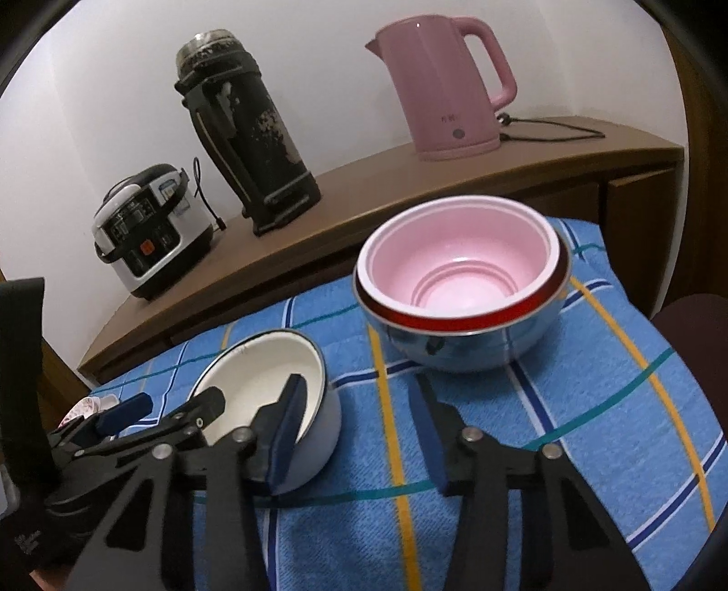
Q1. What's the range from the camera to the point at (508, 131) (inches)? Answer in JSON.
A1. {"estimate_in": 15.4}

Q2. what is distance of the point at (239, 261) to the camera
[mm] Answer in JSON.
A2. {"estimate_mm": 322}

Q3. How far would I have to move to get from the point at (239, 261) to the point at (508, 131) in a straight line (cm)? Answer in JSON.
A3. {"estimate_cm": 52.8}

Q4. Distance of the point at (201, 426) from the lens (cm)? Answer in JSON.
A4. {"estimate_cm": 12.5}

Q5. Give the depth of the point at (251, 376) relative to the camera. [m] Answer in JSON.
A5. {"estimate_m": 0.182}

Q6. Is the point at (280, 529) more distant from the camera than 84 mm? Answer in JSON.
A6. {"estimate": true}

